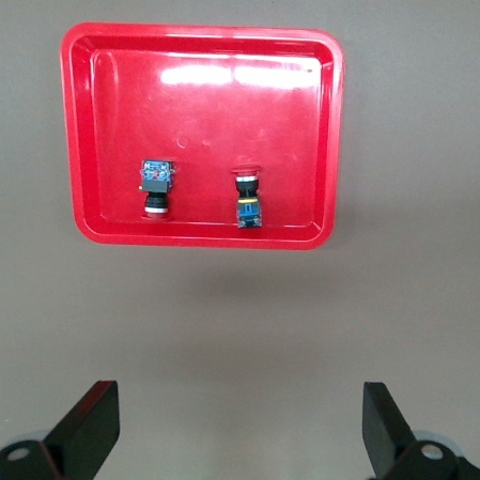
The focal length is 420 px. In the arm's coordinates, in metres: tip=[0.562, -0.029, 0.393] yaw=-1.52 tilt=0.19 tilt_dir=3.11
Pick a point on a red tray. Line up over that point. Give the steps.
Red tray: at (202, 235)
Spot straight below the gripper: (264, 199)
Error right in the picture ≈ -0.080 m
Error up in the picture ≈ -0.042 m
Picture right, in the arm's axes = (cos(yaw), sin(yaw)) = (cos(-1.52), sin(-1.52)) = (0.051, -0.999)
Picture up, in the arm's axes = (-sin(yaw), cos(yaw)) = (0.999, 0.051)
Move = error right * picture right + error up * picture up = -0.080 * (0.051, -0.999) + (-0.042) * (0.999, 0.051) = (-0.046, 0.078) m
Target = tip + move = (0.562, -0.029) + (-0.046, 0.078) = (0.516, 0.049) m
Length of the move = sqrt((-0.046)^2 + 0.078^2) = 0.091 m
Lined up before the move (within 0.02 m)? 0.091 >= 0.02, so no
